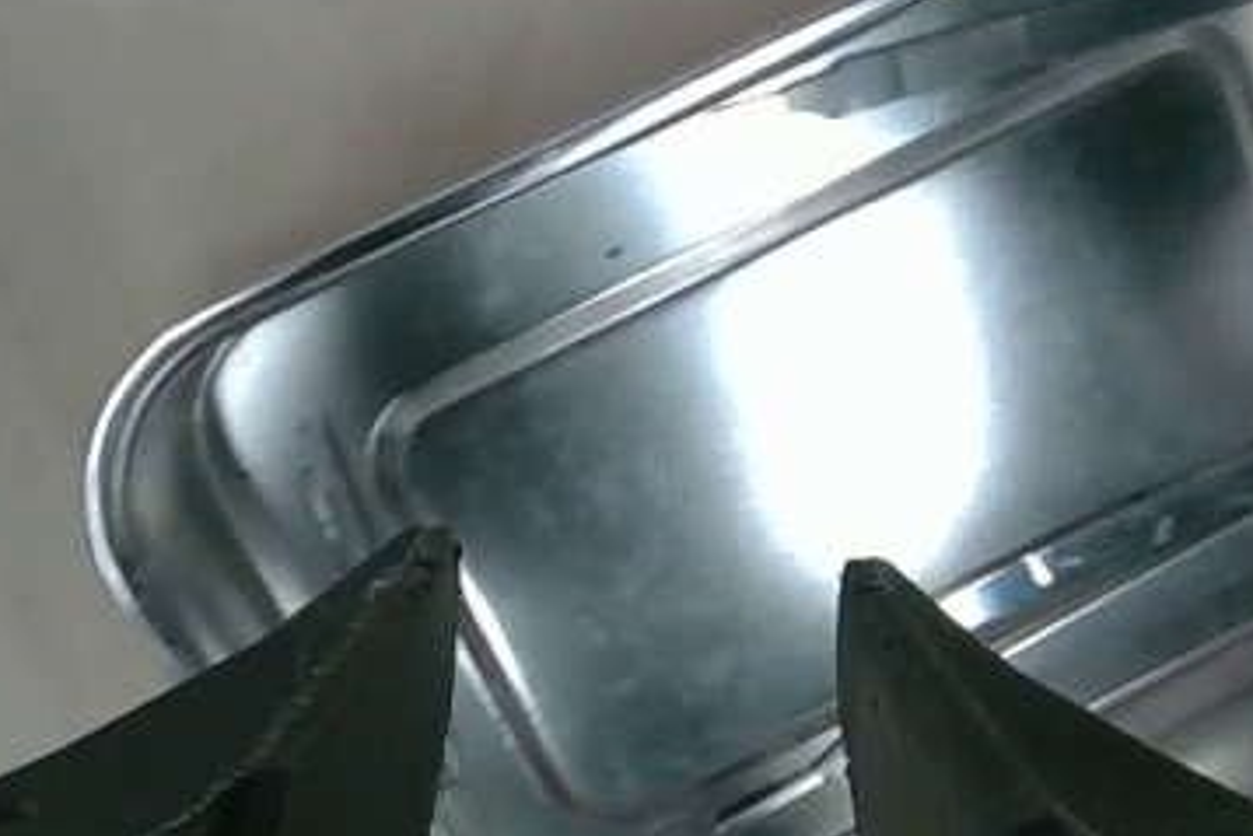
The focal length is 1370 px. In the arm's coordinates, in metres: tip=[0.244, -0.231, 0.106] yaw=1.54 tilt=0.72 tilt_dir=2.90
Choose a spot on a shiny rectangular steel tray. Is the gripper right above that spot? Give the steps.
Shiny rectangular steel tray: at (1167, 274)
Where the gripper would land: (553, 425)
Gap right in the image ≈ 0.114 m
Gap up in the image ≈ 0.028 m
Image right, in the arm's axes = (cos(yaw), sin(yaw)) = (cos(1.54), sin(1.54)) = (0.031, 1.000)
Image up, in the arm's axes = (-sin(yaw), cos(yaw)) = (-1.000, 0.031)
Move = gap right · image right + gap up · image up = 0.114 · (0.031, 1.000) + 0.028 · (-1.000, 0.031) = (-0.024, 0.115) m
New position = tip + move = (0.244, -0.231) + (-0.024, 0.115) = (0.220, -0.116) m
Length of the move = √((-0.024)² + 0.115²) = 0.117 m
Lined up (within 0.02 m)? 0.117 ≥ 0.02, so no
